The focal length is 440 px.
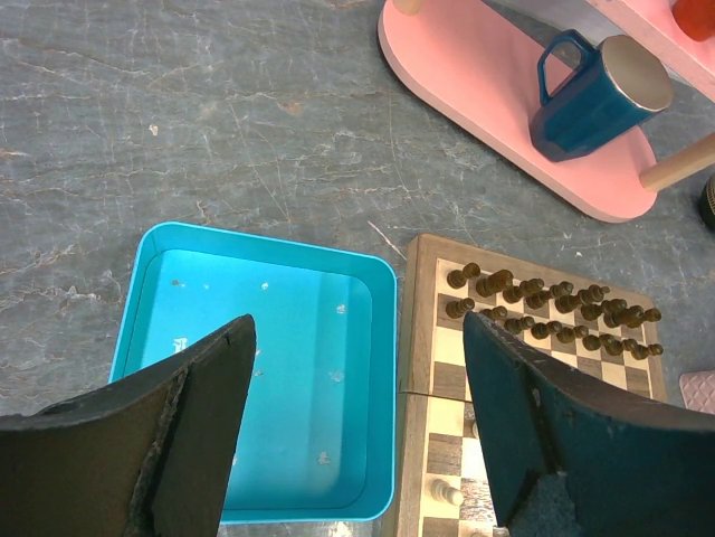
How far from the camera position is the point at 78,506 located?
0.203ft

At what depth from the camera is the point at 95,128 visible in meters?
0.350

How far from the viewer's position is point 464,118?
46.2cm

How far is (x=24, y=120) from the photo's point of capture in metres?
0.333

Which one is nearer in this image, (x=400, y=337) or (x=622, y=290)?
(x=400, y=337)

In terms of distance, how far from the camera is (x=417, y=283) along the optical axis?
382mm

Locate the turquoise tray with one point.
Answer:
(256,369)

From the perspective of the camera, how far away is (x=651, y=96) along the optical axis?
15.21 inches

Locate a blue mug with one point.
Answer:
(597, 99)

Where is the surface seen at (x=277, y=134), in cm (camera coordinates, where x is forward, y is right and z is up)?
(40.7, -8.1, 12.5)

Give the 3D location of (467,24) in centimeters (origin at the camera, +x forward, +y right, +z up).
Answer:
(50.5, 12.0, 28.5)

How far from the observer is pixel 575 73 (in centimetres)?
41.3

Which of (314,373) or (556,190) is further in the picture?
(556,190)

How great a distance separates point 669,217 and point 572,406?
63.2 centimetres

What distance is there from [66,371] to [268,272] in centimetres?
15.6

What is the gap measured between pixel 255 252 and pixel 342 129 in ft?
0.555

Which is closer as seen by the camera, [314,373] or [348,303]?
[314,373]

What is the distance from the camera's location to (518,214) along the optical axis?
1.581ft

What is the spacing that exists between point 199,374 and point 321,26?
1.521 feet
